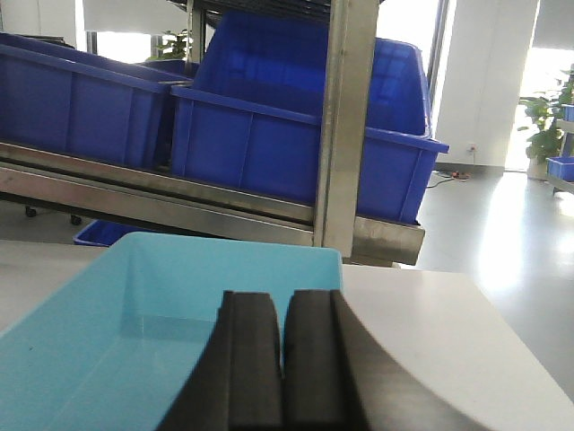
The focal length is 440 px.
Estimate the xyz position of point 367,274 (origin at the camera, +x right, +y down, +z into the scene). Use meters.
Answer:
(0.132, 0.120, 0.725)

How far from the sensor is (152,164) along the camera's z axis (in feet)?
2.586

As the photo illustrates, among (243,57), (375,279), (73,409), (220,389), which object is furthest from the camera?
(243,57)

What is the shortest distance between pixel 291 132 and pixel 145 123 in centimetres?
24.4

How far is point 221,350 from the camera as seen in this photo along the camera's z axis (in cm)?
8.8

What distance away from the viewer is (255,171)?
29.02 inches

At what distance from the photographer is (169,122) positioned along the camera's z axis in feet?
2.791

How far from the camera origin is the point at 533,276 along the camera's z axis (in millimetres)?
2843

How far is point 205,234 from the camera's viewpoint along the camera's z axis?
78.1 centimetres

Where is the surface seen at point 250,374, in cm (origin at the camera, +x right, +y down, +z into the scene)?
(-0.6, 3.2, 8.2)

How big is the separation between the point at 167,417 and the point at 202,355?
0.018m

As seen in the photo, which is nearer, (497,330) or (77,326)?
(77,326)

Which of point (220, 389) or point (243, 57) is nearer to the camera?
point (220, 389)

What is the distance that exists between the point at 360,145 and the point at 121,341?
0.434 metres

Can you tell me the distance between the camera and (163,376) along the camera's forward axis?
43.7cm

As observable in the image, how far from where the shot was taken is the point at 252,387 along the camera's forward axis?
0.258ft

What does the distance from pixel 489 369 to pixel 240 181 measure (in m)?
0.449
